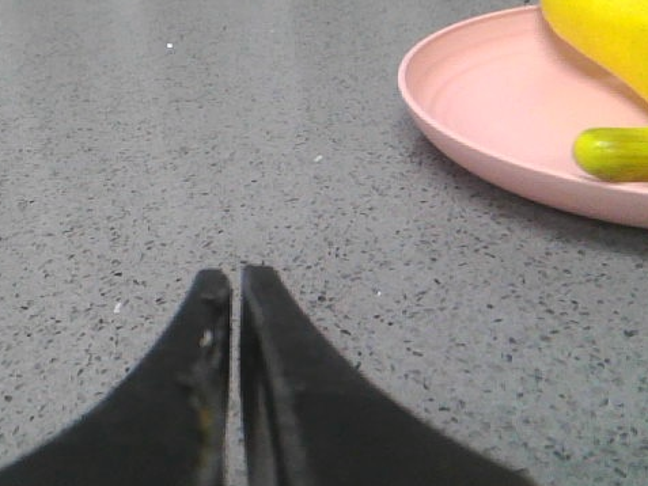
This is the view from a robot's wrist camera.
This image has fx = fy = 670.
Q1. What is the Euclidean distance from the gripper fingertips to the plate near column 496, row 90 (millimetres)? Leave out the unit.
A1. 265

